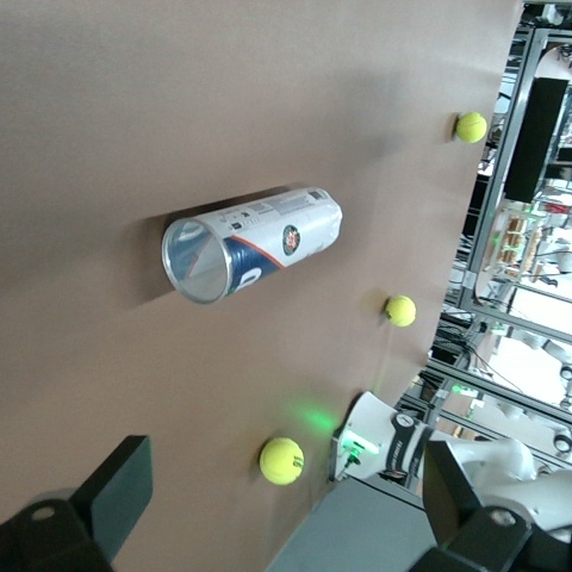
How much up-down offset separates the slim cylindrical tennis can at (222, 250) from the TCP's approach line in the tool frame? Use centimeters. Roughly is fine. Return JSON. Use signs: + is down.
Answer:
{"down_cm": -8}
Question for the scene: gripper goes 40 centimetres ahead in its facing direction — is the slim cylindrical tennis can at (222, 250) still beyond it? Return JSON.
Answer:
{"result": false}
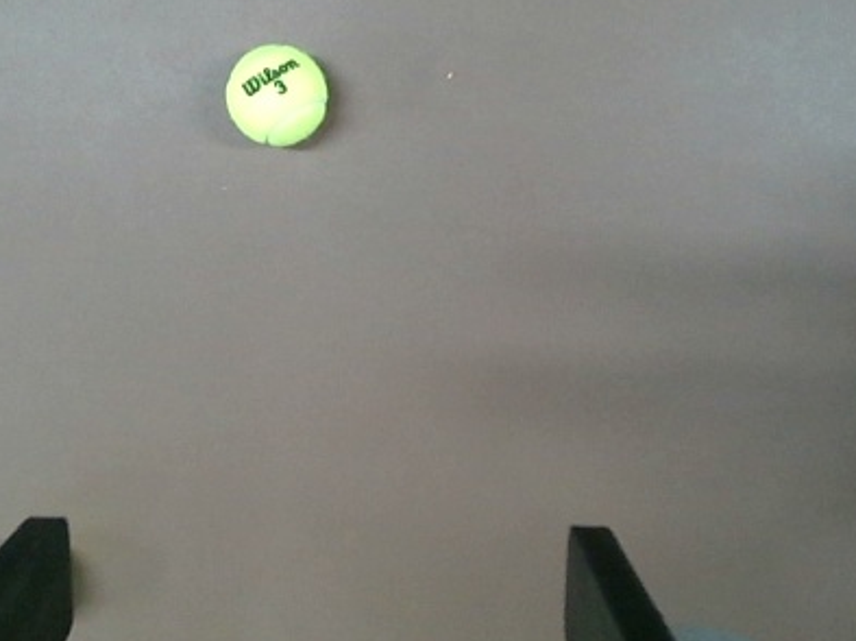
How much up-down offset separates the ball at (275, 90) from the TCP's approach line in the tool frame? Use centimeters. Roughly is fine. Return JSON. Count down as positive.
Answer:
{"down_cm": -13}
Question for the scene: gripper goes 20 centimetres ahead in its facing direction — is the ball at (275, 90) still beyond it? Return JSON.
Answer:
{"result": true}
